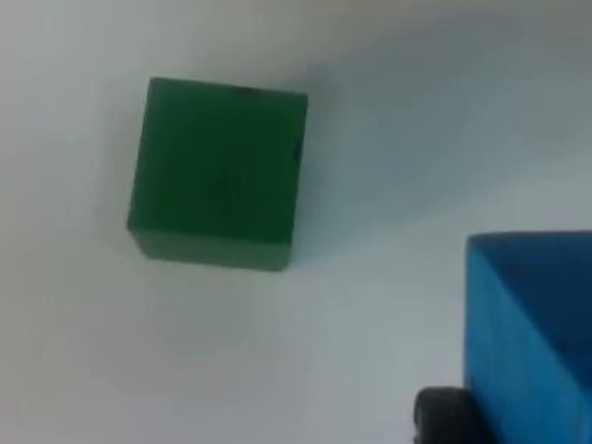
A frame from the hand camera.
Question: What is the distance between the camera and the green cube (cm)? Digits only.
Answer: 27.9

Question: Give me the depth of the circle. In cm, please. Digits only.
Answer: Circle not found.

